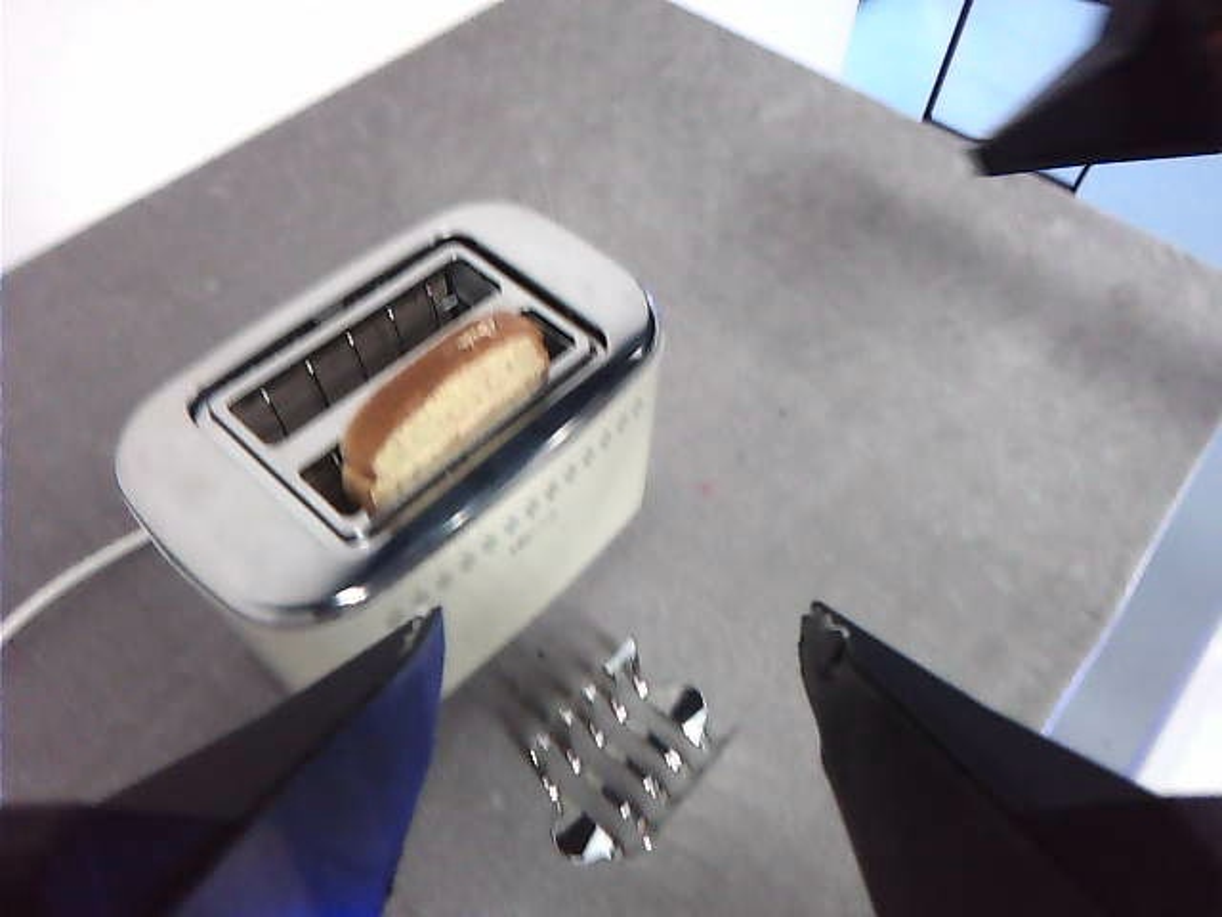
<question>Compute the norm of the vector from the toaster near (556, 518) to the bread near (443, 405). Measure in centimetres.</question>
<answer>Roughly 11 centimetres.</answer>
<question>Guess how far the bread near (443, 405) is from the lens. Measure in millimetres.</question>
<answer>Depth: 360 millimetres.</answer>
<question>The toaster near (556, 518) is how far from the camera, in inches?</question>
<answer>Estimated at 18 inches.</answer>
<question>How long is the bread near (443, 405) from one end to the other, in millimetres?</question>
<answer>105 millimetres.</answer>
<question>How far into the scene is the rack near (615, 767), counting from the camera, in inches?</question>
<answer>19 inches or so.</answer>
